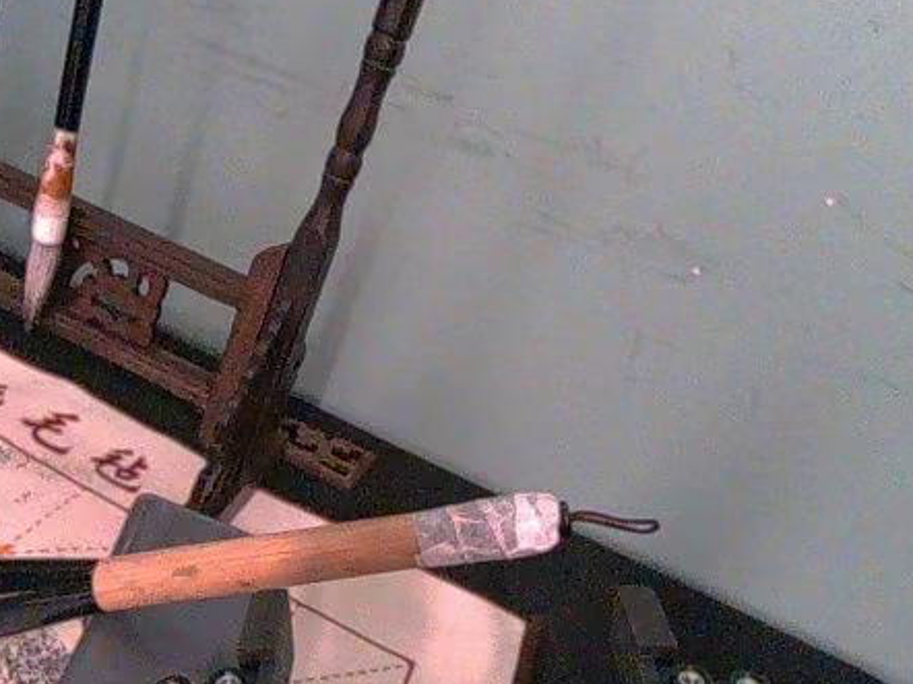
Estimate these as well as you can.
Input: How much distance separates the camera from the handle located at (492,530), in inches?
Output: 7.2 in
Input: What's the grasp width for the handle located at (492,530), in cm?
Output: 1.2 cm
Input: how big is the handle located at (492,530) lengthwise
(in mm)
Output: 112 mm
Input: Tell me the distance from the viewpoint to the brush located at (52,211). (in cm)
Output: 30.1 cm
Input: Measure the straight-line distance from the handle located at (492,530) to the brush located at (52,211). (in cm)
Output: 21.3 cm
